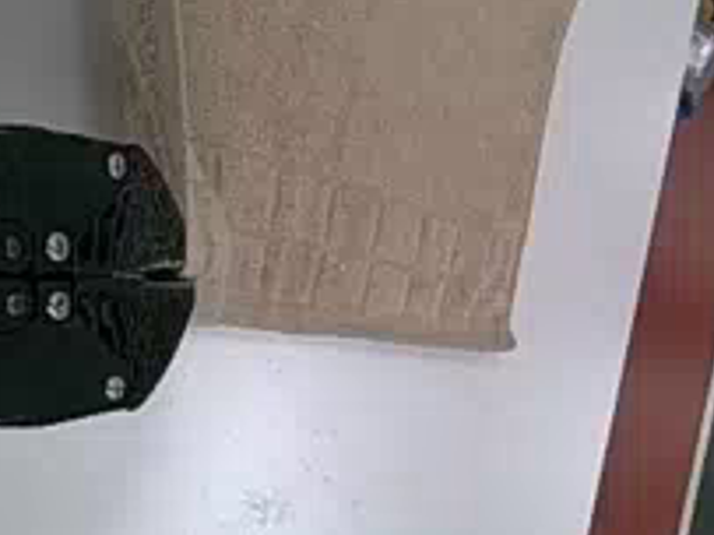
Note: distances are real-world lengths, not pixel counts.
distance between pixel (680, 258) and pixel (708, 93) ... 55.7 cm.
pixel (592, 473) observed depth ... 56.2 cm.
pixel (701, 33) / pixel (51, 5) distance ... 213.0 cm.
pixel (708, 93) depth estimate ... 241.3 cm.
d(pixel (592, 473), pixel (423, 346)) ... 23.4 cm.
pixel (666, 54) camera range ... 55.0 cm.
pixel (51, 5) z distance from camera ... 27.4 cm.
